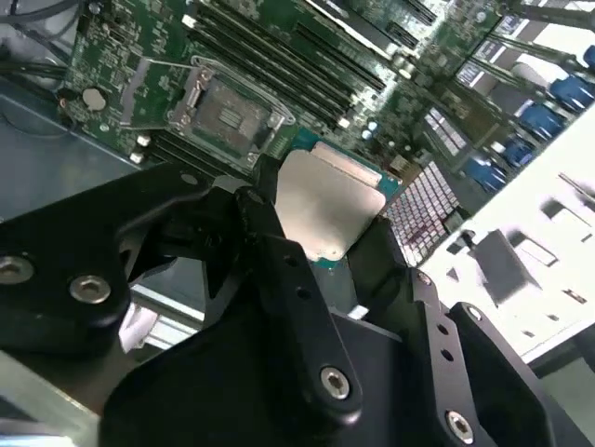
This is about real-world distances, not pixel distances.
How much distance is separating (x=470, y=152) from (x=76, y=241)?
0.23 metres

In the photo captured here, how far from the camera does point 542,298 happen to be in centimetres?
46.9

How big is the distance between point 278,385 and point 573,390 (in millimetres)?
2228

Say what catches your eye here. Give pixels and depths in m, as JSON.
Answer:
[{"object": "cpu", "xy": [330, 199], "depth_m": 0.142}]

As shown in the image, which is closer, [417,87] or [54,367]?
[54,367]

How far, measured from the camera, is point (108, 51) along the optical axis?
31.4 cm

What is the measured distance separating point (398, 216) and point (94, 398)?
290mm

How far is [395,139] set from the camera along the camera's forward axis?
1.128ft

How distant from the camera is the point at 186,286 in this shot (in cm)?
28.5

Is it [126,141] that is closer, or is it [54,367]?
[54,367]

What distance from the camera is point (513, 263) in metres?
0.29

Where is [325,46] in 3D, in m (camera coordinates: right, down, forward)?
(0.024, -0.144, 0.301)

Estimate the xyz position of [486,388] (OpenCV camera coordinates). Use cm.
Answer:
(5.0, 4.3, 9.5)

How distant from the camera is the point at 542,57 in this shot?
0.727 ft

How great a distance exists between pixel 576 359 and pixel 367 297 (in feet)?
7.04

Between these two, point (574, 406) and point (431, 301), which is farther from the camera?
point (574, 406)

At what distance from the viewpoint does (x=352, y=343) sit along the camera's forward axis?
8.2 cm

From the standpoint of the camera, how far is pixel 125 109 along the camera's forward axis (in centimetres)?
28.1
